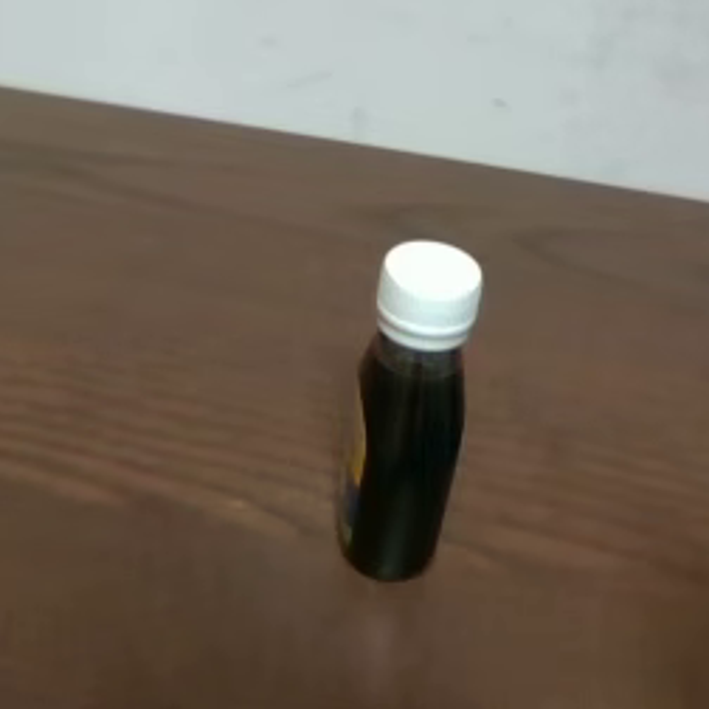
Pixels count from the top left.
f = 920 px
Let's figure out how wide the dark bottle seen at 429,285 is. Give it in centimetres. Looks like 3.2 cm.
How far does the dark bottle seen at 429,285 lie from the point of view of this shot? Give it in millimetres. About 260 mm.
